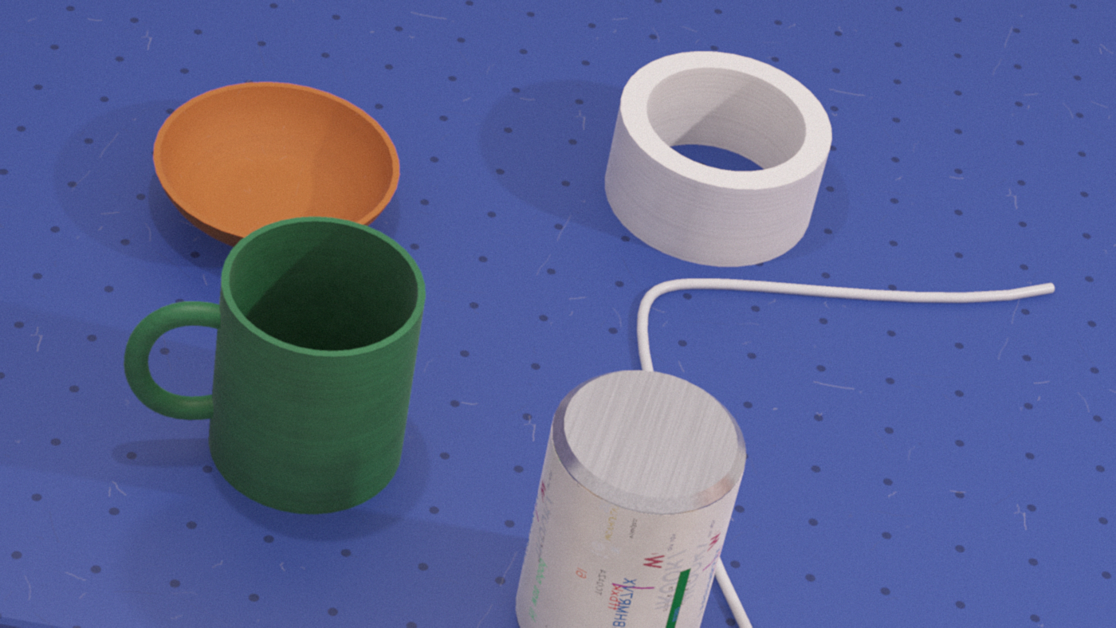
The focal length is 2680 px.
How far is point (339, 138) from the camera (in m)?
1.25
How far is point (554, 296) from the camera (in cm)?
121.6
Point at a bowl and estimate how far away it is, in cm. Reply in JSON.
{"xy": [273, 158], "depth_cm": 125.0}
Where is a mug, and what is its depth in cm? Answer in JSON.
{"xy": [289, 395], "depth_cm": 105.2}
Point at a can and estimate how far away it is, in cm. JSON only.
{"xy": [630, 505], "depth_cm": 98.1}
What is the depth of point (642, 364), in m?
1.19
